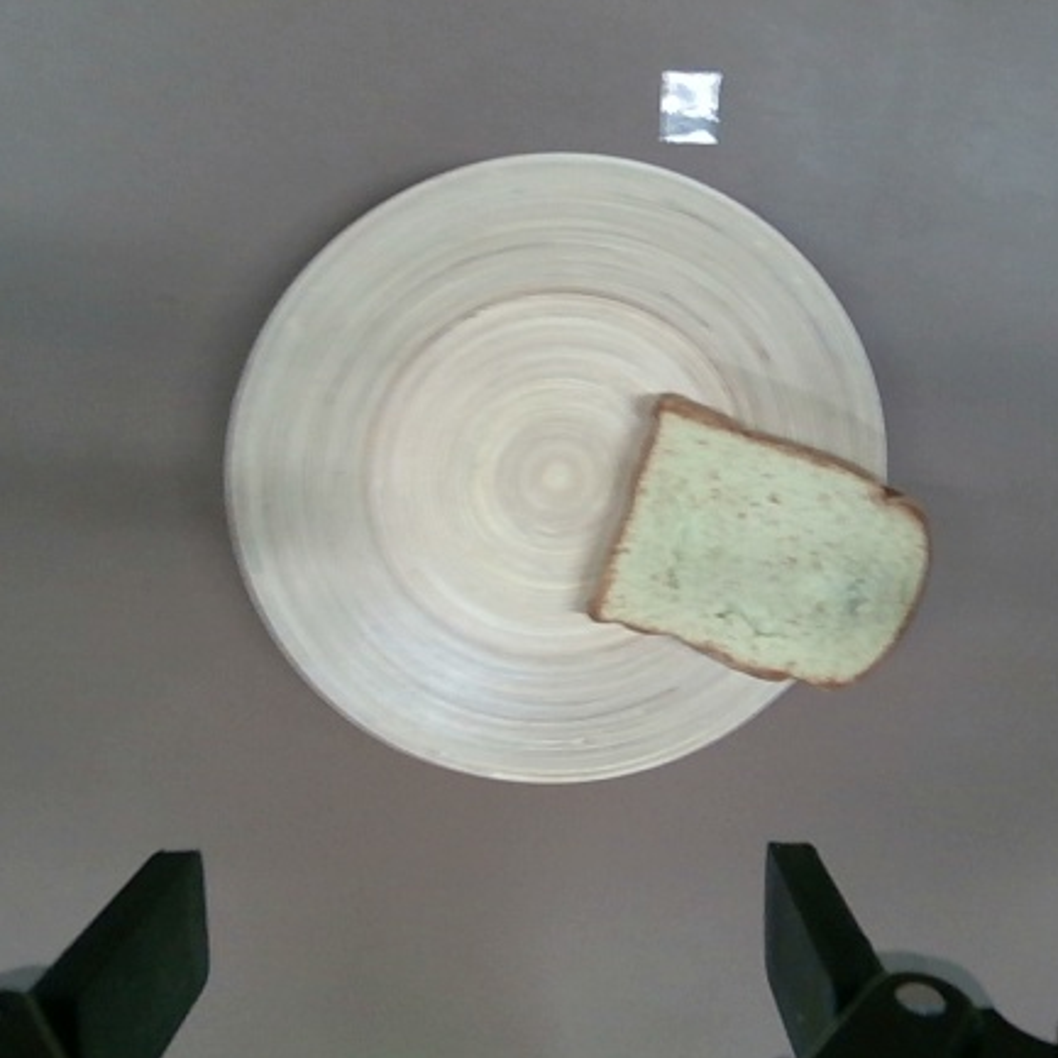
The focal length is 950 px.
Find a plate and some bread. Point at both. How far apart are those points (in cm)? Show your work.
Plate: pixel (453, 379), depth ~ 44.2 cm
Bread: pixel (763, 550), depth ~ 44.4 cm
Offset across the image ~ 16.6 cm
Depth offset = 44.4 - 44.2 = 0.2 cm
Distance = sqrt(offset across the image**2 + depth offset**2) = sqrt(16.6**2 + 0.2**2) = 16.6 cm
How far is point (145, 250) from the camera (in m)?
0.42
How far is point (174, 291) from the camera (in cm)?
42.8
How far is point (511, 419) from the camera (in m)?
0.45
